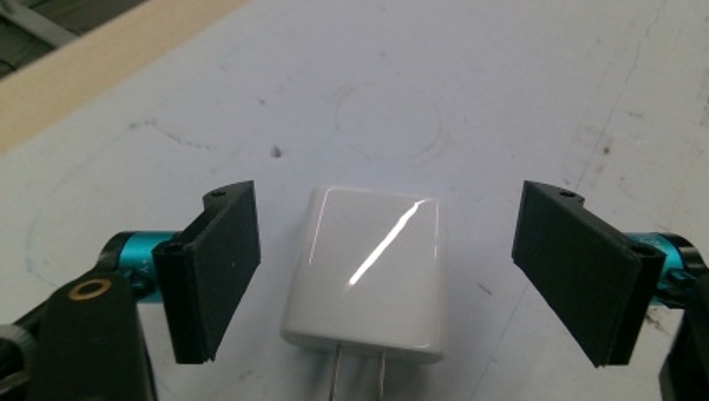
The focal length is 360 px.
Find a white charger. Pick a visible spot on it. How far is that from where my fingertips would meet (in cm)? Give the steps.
Where the fingertips would meet: pixel (385, 224), depth ≈ 11.4 cm
White charger: pixel (368, 303), depth ≈ 10.2 cm
Ahead = object depth - fingertip depth = 10.2 - 11.4 = -1.2 cm
Right of the fingertips ≈ -0.6 cm
Down from the fingertips ≈ 2.1 cm
Total distance = √(ahead² + right² + down²) = √((-1.2)² + (-0.6)² + 2.1²) = 2.5 cm
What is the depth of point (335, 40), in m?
0.200
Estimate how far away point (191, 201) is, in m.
0.148
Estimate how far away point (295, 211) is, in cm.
14.7
